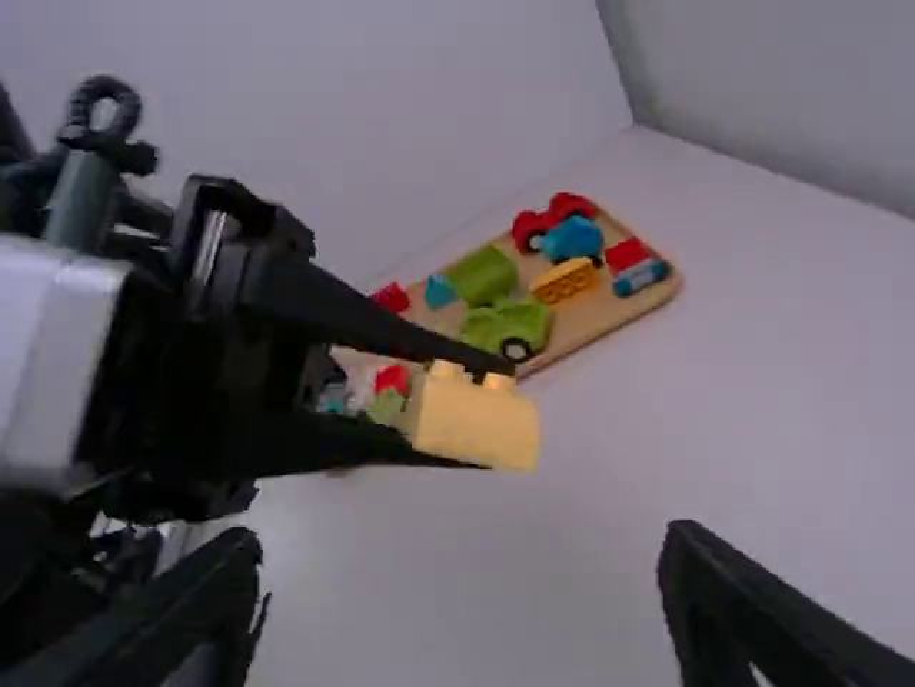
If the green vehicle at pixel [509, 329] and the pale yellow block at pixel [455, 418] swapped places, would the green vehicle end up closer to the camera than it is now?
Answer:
yes
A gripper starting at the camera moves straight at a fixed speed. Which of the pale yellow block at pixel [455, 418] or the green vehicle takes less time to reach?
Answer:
the pale yellow block
